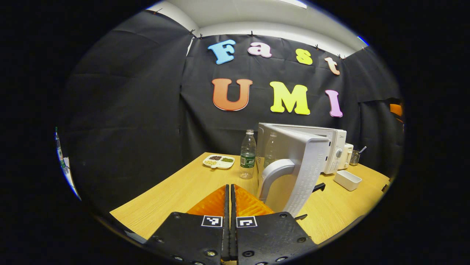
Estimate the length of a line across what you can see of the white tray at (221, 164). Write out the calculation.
Physical span ≈ 15.8 cm
Edge pixels: (203, 160), (234, 162)
Span in pixels = sqrt((234 - 203)^2 + (162 - 160)^2) = 31 px
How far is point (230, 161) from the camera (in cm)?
59.9
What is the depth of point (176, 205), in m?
0.236
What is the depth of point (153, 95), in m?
0.568
